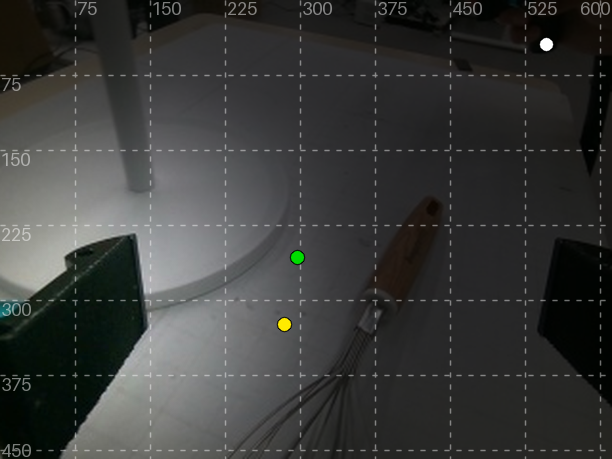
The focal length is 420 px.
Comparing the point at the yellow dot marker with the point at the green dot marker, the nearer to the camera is the point at the yellow dot marker.
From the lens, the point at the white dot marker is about 14.5 in away.
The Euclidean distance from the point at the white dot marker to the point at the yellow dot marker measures 13.5 in.
